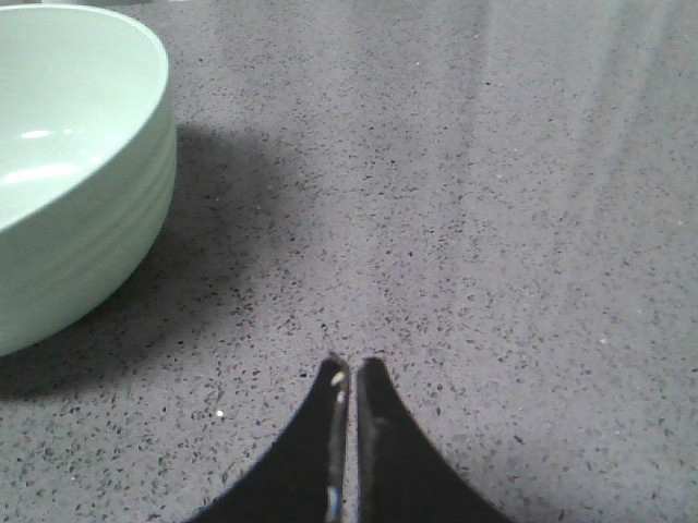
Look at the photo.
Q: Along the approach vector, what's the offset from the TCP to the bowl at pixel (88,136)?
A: Around 21.6 cm
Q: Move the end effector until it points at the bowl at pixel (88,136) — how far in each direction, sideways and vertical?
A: Left 14.9 cm, up 2.3 cm
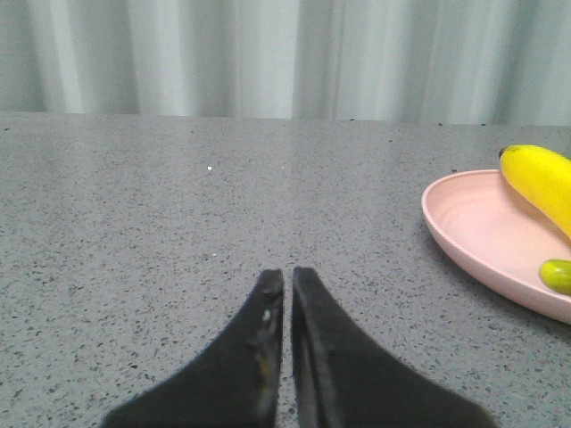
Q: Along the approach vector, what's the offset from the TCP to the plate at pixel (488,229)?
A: Around 21.3 cm
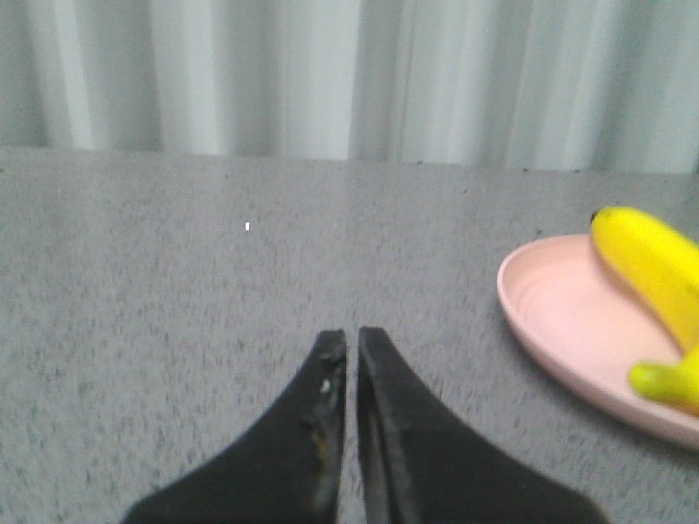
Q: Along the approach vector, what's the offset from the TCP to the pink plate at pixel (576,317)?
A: Around 21.1 cm
